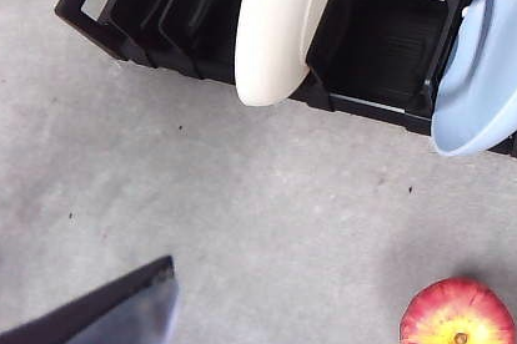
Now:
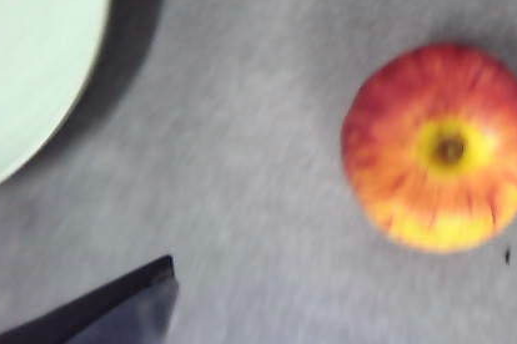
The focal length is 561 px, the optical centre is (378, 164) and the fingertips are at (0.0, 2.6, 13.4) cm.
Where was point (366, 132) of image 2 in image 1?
[413, 326]
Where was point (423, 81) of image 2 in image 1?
[445, 299]
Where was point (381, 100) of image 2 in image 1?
[422, 308]
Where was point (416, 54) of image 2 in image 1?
[441, 283]
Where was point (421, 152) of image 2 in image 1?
[444, 339]
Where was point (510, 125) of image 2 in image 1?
[492, 326]
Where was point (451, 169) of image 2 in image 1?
out of view
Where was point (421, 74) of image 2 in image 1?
[443, 295]
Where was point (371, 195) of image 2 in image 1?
out of view
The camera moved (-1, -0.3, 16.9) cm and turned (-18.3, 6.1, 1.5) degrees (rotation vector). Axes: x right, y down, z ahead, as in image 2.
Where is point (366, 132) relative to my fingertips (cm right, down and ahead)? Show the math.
In image 1: (413, 326)
Lens distortion: small, but there's too little parallax to triangulate reliably
Depth ≈ 18.2 cm
Right of the camera = (x − centre x) × depth ÷ focal length = (366 − 378) × 18.2 ÷ 561 = -0.4 cm
Down from the camera = (y − centre y) × depth ÷ focal length = (132 − 164) × 18.2 ÷ 561 = -1.0 cm
From the fingertips = (right, down, depth) − fingertips = (-0.4, -1.0, 18.2) − (0.0, 2.6, 13.4) = (-0.4, -3.6, 4.8) cm
Would the fingertips close on that exact spot? no
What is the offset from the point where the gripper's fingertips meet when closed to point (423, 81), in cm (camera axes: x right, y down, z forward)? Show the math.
In image 1: (445, 299)
Lens distortion: small
Corrected for the turn = (445, 299) rotated by (18.3, -6.1, -1.5) degrees = (385, 116)
Parallax in x = 385 − 423 = -38 px
Pixels from centre = 385 − 378 = 7 px
Depth = (focal length × move right − pixels from centre × move ahead) ÷ parallax = (561 × (-1) − 7 × 16.9) ÷ (-38) = (-561 − 118.3) ÷ (-38) = -679.3 ÷ (-38) = 17.9 cm
Right of the camera = (x − centre x) × depth ÷ focal length = (423 − 378) × 17.9 ÷ 561 = 1.4 cm
Down from the camera = (y − centre y) × depth ÷ focal length = (81 − 164) × 17.9 ÷ 561 = -2.6 cm
From the fingertips = (right, down, depth) − fingertips = (1.4, -2.6, 17.9) − (0.0, 2.6, 13.4) = (1.4, -5.2, 4.5) cm
Would the fingertips close on that exact spot? no
